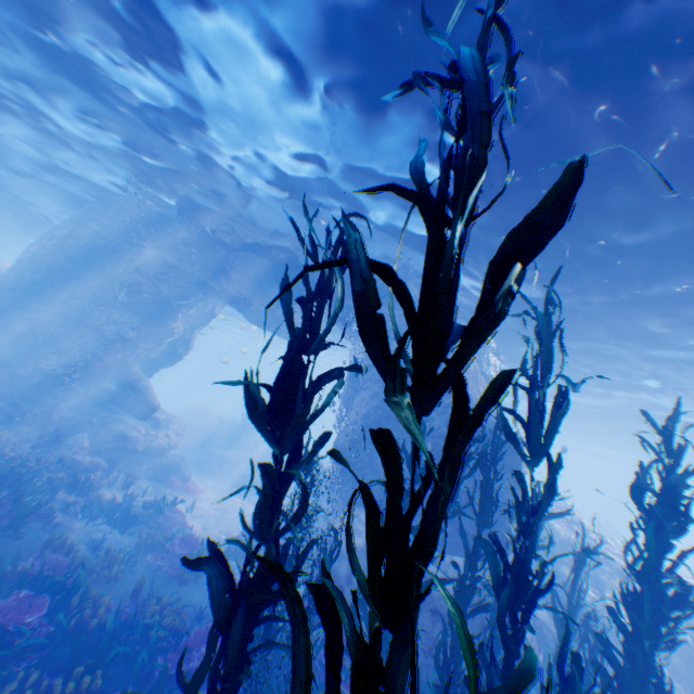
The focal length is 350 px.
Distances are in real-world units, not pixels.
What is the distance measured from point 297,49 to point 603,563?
766 inches

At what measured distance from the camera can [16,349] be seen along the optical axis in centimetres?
1692

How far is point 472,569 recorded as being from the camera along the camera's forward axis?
5.78 metres

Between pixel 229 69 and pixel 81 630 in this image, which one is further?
pixel 229 69

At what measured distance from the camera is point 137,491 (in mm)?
16094

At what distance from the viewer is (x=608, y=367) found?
17.8 metres

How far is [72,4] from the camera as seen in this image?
24.9 feet

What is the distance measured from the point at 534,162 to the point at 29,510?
1481cm

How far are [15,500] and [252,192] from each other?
37.3ft

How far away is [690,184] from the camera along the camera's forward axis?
710 cm

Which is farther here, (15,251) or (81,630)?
(15,251)

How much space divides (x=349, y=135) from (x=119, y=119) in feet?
25.6

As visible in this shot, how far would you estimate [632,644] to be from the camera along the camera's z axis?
16.7 ft

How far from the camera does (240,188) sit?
12547 millimetres

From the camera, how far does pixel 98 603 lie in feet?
26.2

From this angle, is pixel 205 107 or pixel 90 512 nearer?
pixel 205 107

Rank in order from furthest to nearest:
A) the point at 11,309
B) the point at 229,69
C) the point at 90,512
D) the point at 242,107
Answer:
the point at 11,309
the point at 90,512
the point at 242,107
the point at 229,69

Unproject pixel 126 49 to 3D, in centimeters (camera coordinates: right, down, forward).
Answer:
(-526, -710, 827)

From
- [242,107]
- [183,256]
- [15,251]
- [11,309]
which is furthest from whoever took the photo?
[15,251]

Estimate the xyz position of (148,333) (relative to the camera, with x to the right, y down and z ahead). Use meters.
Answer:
(-10.25, -0.70, 17.88)

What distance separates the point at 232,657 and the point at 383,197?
10684 mm

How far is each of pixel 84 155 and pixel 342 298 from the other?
1664cm

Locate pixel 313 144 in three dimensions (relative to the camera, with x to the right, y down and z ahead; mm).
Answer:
(-890, -5441, 9336)
